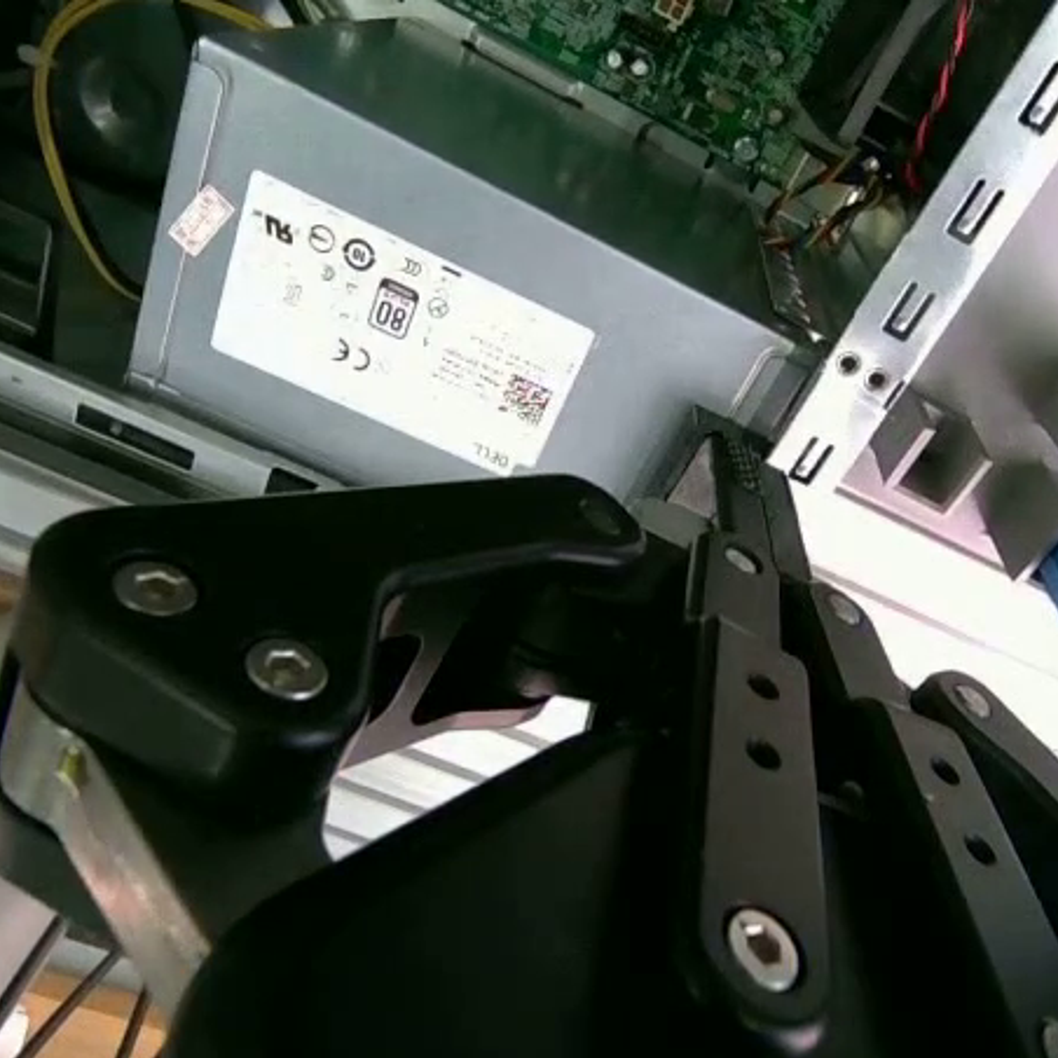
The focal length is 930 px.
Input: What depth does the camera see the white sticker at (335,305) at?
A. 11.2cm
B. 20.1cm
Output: B.
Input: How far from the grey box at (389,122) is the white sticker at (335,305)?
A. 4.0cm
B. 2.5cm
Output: A.
